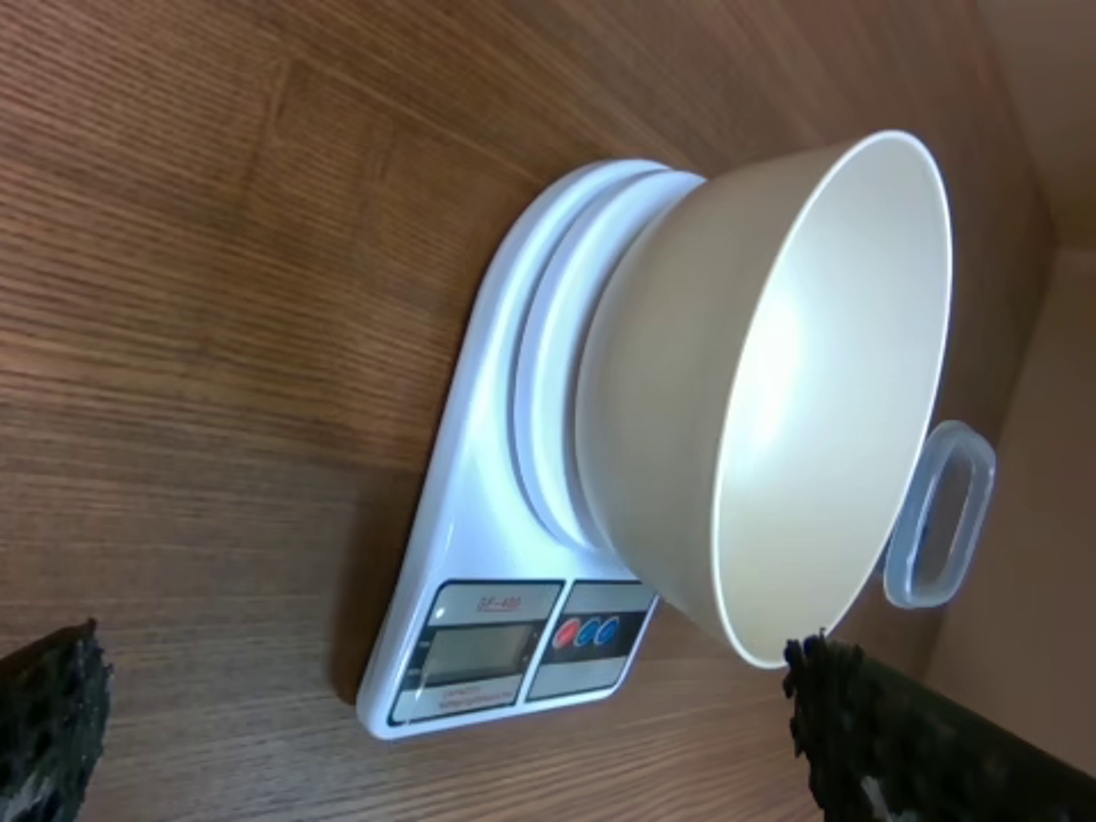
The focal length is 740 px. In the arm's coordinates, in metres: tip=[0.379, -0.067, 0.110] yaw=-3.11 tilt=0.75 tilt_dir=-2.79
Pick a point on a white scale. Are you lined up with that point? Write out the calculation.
White scale: at (519, 615)
Going straight down, the gripper lands at: (136, 454)
Offset right in the image ≈ 0.124 m
Offset up in the image ≈ -0.081 m
Image right, in the arm's axes = (cos(yaw), sin(yaw)) = (cos(-3.11), sin(-3.11)) = (-1.000, -0.032)
Image up, in the arm's axes = (-sin(yaw), cos(yaw)) = (0.032, -1.000)
Move = offset right * image right + offset up * image up = 0.124 * (-1.000, -0.032) + (-0.081) * (0.032, -1.000) = (-0.127, 0.077) m
Target = tip + move = (0.379, -0.067) + (-0.127, 0.077) = (0.252, 0.010) m
Length of the move = sqrt((-0.127)^2 + 0.077^2) = 0.149 m
Lined up (within 0.02 m)? 0.149 >= 0.02, so no
